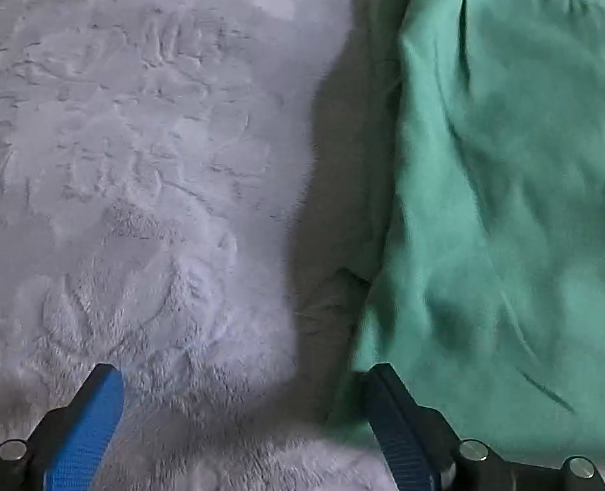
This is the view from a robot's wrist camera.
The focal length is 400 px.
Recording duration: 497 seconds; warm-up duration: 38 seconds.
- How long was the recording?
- The recording was 497 seconds long.
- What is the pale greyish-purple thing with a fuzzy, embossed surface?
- It looks like a plush blanket or bedspread.
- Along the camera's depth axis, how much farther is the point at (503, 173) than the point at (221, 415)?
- 2.3 cm
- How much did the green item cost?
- Can't tell from the photo.
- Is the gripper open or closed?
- The gripper is open.
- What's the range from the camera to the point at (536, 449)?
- 11.2 cm
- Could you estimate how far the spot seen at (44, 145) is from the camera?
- 14.3 cm
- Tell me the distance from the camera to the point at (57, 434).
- 6.9 cm
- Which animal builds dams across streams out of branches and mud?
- The beaver.
